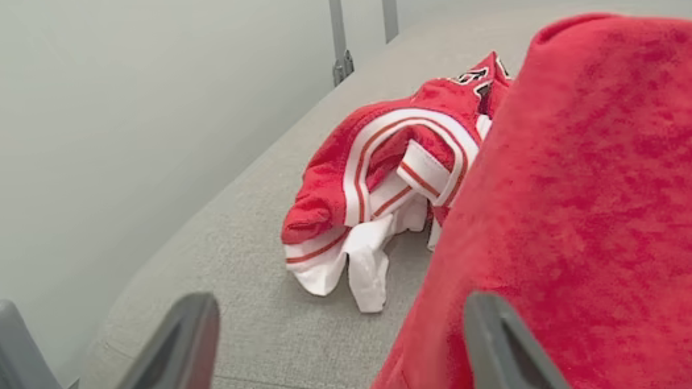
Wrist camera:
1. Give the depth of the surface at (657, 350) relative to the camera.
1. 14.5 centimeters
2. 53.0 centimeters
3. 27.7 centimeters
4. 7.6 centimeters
1
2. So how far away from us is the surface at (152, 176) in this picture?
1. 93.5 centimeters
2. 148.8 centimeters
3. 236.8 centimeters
1
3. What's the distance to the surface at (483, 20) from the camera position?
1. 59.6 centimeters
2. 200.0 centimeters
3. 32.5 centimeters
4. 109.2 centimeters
4
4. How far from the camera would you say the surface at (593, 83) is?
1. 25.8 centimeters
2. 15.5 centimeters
2
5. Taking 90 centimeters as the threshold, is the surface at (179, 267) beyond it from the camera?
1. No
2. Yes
1
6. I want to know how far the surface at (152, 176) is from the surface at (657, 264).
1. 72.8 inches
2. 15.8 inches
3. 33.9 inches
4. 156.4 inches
3
